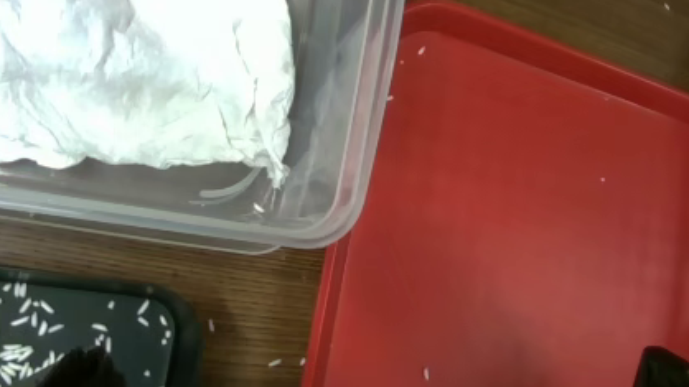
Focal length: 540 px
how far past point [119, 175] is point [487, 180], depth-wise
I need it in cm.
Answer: 6.5 cm.
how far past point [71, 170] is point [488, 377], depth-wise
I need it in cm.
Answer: 6.1 cm.
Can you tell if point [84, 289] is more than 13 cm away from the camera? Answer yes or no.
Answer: Yes.
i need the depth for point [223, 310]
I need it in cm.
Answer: 26.5 cm.
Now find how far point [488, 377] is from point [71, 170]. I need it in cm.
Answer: 24.1 cm.
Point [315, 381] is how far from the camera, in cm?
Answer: 27.2 cm.
